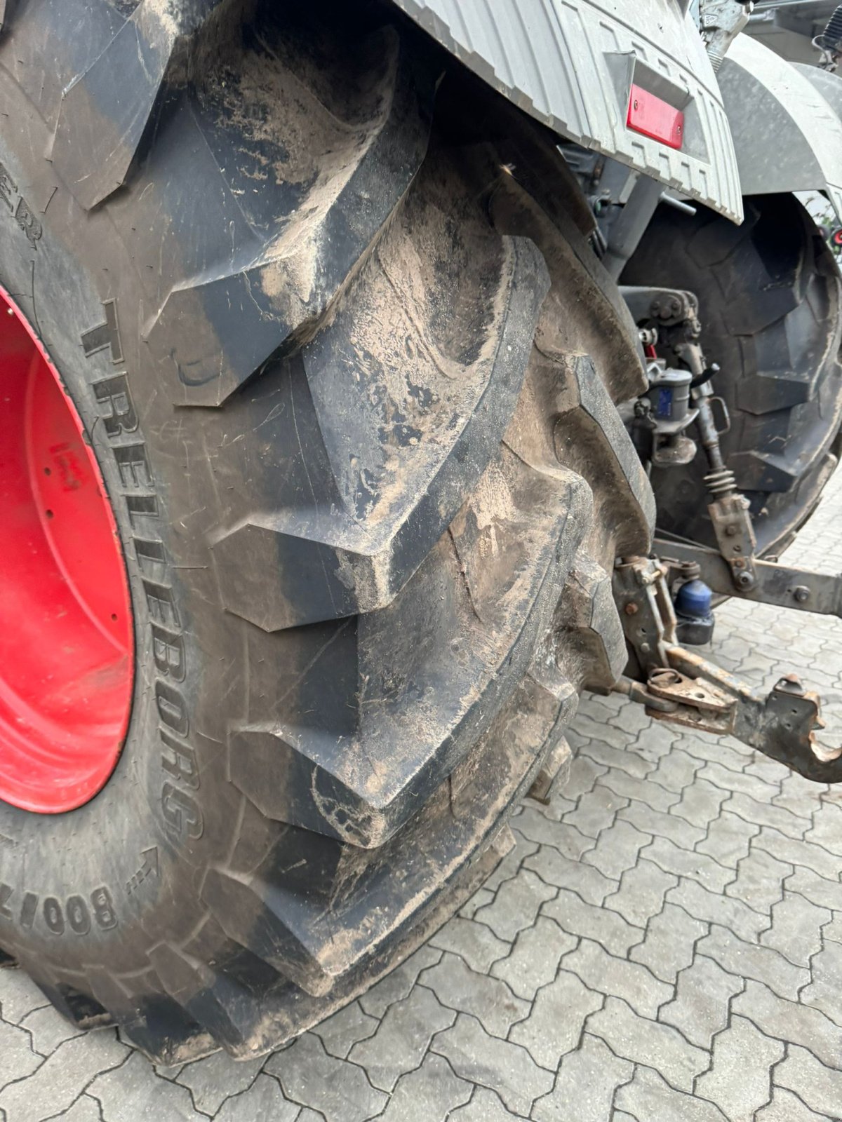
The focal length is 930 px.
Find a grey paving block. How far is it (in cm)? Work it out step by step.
Location: (648, 1043)
Edge pixels: (594, 1013), (699, 1073)
Size in the image = √((699 - 594)² + (1073 - 1013)²) = 121 px
Physical size ≈ 15.5 cm
Distance from the camera = focal length · physical size / size in the image = 930 · 15.5 / 121 = 119.1 cm
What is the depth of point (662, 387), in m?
1.367
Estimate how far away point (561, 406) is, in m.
0.901
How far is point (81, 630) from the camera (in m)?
1.318
